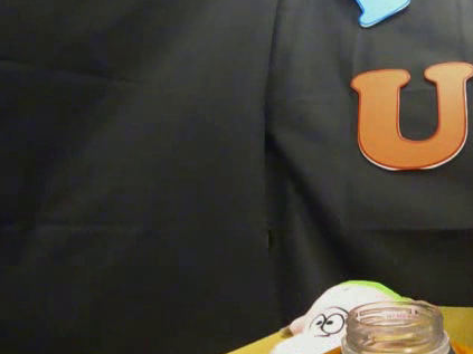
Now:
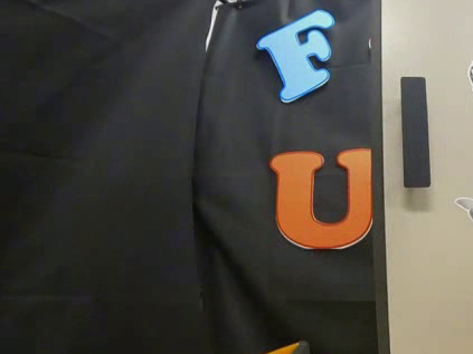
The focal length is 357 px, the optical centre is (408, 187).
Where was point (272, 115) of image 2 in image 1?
[351, 40]
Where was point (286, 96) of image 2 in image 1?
[366, 21]
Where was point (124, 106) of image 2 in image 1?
[191, 30]
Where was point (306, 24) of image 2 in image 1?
out of view
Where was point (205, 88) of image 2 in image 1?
[278, 20]
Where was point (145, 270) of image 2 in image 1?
[205, 197]
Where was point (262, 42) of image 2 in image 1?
out of view
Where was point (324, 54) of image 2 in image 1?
out of view
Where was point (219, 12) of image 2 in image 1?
out of view
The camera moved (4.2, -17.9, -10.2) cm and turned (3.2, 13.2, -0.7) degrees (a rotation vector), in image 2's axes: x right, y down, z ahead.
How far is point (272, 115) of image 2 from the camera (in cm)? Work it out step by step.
In image 1: (351, 40)
Lens distortion: too large to triangulate
Depth ≈ 97.3 cm
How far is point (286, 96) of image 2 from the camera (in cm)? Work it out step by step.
In image 1: (366, 21)
Lens distortion: too large to triangulate
Depth ≈ 98.1 cm
